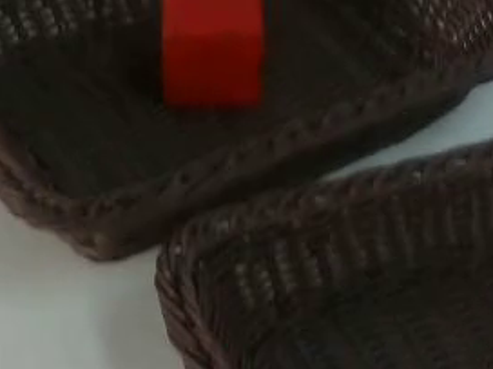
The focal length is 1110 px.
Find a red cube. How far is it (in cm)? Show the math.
Pixel: (212, 9)
Opposite edges: (164, 38), (261, 38)
Apparent span = 261 - 164 = 97 px
Real span ≈ 4.7 cm
Depth = focal length * real span / apparent span = 1110 * 4.7 / 97 = 53.8 cm
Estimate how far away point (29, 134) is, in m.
0.555
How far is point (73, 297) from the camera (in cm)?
51.6
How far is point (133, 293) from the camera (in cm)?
51.8
